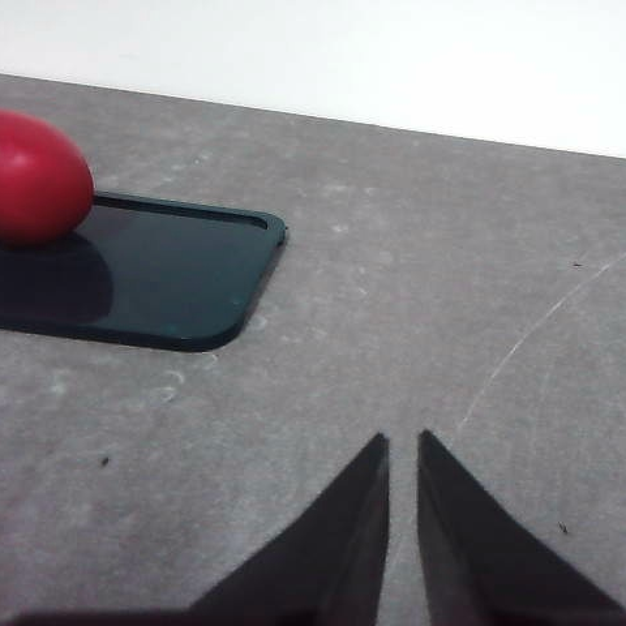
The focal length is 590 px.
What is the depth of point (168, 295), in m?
0.345
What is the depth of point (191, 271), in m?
0.369
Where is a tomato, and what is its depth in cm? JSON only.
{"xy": [29, 178], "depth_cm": 33.8}
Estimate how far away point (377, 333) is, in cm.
34.9
